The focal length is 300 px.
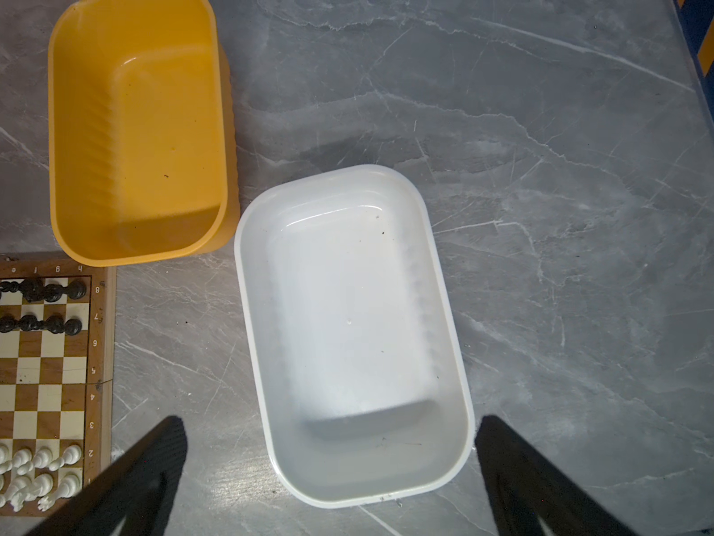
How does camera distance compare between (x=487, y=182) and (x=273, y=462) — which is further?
(x=487, y=182)

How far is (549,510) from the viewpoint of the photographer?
0.07 metres

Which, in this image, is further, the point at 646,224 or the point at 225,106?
the point at 646,224

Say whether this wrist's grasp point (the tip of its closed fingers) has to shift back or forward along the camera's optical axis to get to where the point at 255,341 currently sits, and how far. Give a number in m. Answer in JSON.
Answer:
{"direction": "forward", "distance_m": 0.147}

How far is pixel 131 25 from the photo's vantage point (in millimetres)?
286

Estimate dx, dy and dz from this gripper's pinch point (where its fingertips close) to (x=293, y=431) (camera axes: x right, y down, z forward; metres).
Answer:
(-0.051, 0.097, 0.189)

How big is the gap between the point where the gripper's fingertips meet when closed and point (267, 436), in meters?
0.17

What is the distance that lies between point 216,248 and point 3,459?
0.956ft

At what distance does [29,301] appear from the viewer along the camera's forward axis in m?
0.26

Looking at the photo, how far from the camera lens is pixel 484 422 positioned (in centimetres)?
9.8

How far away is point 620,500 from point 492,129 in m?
0.35

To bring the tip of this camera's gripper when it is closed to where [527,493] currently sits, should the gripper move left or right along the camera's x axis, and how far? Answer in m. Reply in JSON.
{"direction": "right", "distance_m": 0.050}

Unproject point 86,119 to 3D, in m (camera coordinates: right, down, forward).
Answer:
(-0.281, -0.144, 0.283)

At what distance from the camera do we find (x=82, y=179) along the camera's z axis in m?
0.27

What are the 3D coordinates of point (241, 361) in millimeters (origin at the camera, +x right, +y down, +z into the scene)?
(-120, 90, 303)

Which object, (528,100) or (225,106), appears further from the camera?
(528,100)

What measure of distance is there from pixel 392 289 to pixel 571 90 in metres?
0.27

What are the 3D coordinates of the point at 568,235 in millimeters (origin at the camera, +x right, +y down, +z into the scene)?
(207, -31, 319)

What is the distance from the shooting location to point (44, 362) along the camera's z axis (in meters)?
0.28

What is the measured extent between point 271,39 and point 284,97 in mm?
68

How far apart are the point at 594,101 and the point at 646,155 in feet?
0.23

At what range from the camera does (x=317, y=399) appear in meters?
0.30

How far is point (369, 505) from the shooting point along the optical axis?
0.983 ft

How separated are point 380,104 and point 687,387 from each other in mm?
387

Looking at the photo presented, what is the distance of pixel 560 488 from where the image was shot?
70 millimetres
